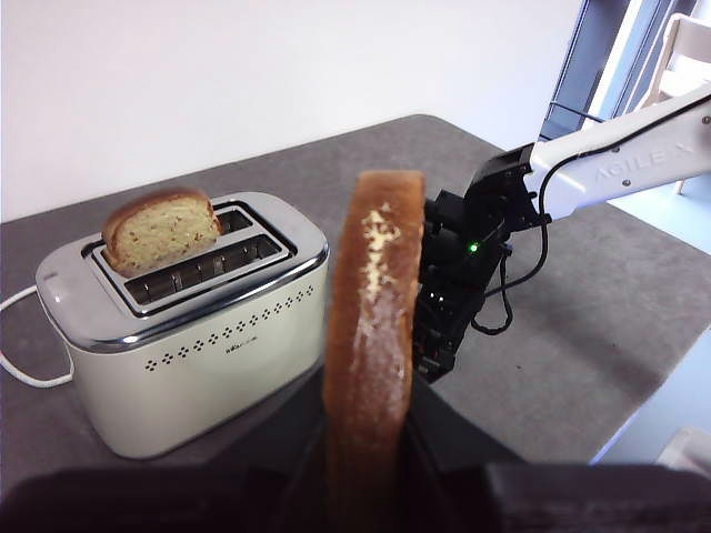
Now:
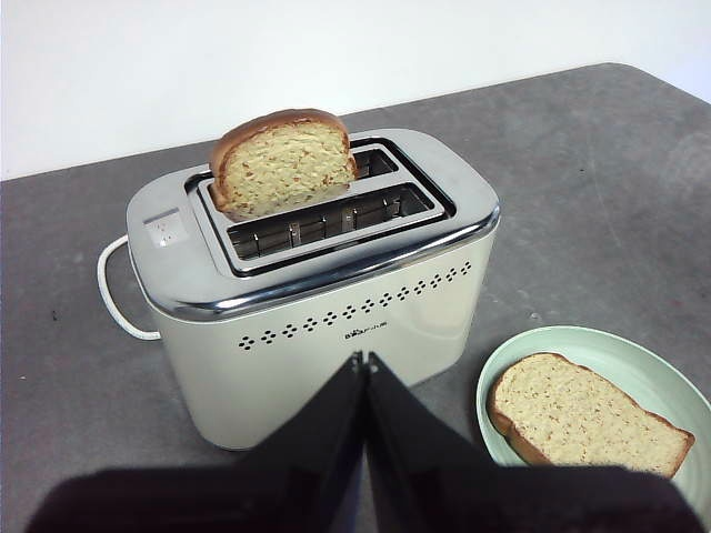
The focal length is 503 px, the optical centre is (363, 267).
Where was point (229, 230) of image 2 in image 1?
[125, 284]
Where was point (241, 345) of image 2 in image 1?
[147, 368]
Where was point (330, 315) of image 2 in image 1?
[213, 337]
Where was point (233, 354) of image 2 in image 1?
[141, 376]
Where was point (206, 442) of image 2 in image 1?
[118, 457]
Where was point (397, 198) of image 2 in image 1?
[254, 245]
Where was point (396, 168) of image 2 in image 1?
[250, 223]
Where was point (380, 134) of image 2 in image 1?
[236, 198]
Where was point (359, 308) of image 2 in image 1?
[234, 328]
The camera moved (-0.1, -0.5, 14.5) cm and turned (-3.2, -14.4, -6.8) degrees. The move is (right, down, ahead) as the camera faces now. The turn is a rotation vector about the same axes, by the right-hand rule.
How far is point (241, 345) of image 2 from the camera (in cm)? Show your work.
In image 1: (147, 368)
Lens distortion: small
Without the rotation = (147, 368) rotated by (3.2, 14.4, 6.8) degrees = (278, 316)
Disparity in x = 278 - 241 = 37 px
Pixels from centre = 278 - 363 = -85 px
Depth = (focal length * move right - pixels from centre * move ahead) / disparity = (503 * (-0.1) - (-85) * 14.5) / 37 = (-50.3 - (-1232.5)) / 37 = 1182.2 / 37 = 32.0 cm
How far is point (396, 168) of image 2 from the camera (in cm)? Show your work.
In image 1: (250, 223)
Lens distortion: small
Without the rotation = (250, 223) rotated by (3.2, 14.4, 6.8) degrees = (385, 190)
Disparity in y = 190 - 168 = 22 px
Pixels from centre = 190 - 267 = -77 px
Depth = (focal length * move down - pixels from centre * move ahead) / disparity = (503 * (-0.5) - (-77) * 14.5) / 22 = (-251.5 - (-1116.5)) / 22 = 865 / 22 = 39.3 cm
